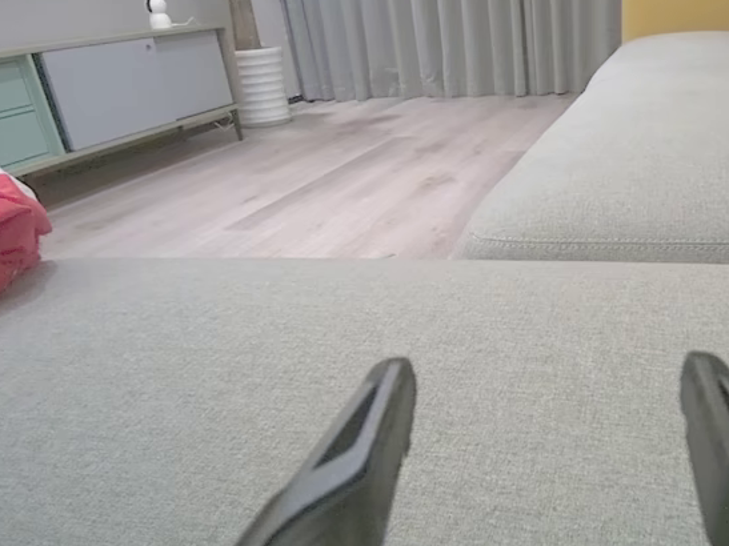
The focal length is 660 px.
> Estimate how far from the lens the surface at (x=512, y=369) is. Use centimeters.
Around 32.3 centimeters
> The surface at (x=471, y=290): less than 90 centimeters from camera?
Yes
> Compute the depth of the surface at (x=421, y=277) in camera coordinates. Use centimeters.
Around 47.5 centimeters
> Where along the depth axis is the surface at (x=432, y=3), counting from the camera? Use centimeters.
Around 387.1 centimeters
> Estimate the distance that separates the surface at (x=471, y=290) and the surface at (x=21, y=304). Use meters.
Around 0.339 meters
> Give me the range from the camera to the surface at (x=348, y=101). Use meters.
Around 4.235 meters
